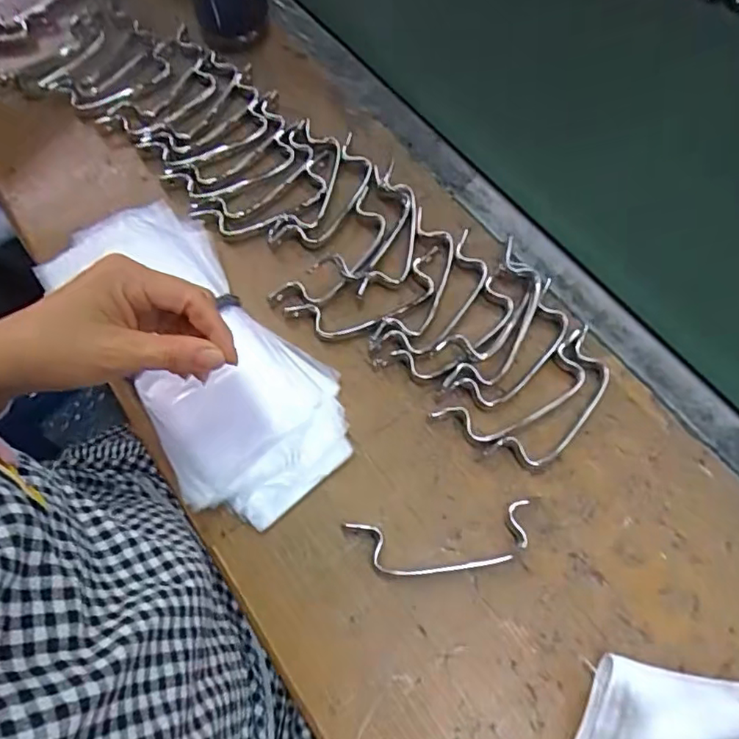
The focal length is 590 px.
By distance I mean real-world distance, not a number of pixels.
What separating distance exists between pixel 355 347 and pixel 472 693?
24.1 centimetres

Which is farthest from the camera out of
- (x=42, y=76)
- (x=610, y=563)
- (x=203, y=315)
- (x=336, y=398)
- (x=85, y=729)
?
(x=42, y=76)

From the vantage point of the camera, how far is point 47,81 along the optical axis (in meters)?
0.569

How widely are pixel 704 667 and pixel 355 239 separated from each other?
0.378 m

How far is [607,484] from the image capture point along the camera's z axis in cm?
39.6

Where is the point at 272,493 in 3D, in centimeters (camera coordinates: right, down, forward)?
(-6.4, 8.2, 39.0)

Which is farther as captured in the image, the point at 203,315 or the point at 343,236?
the point at 343,236

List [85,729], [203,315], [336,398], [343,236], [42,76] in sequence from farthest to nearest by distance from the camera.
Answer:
1. [42,76]
2. [343,236]
3. [336,398]
4. [203,315]
5. [85,729]

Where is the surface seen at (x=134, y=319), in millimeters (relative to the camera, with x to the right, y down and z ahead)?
(-130, -28, 325)

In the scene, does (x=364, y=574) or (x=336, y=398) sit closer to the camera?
(x=364, y=574)

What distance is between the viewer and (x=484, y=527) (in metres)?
0.385

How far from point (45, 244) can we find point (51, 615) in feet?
1.250

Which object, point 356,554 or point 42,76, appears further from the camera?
point 42,76

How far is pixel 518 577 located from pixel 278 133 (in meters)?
0.417

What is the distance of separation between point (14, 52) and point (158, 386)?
430 millimetres

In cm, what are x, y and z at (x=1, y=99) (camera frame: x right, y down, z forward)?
(-36.1, -26.5, 57.7)

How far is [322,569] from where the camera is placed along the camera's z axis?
380 millimetres

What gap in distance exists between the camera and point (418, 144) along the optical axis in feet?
1.731

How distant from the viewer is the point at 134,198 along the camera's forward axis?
1.715ft

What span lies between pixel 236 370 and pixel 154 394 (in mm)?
60

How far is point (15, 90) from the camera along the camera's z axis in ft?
1.883

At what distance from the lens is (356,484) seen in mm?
397

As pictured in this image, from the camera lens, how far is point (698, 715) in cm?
31.8
